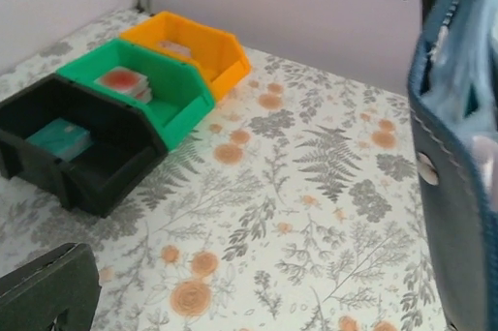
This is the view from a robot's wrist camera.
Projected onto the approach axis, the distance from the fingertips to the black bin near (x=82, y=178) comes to 29.5cm.
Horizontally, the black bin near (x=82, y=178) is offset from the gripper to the left.
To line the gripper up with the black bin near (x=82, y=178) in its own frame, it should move 21.8cm left and 17.2cm down.
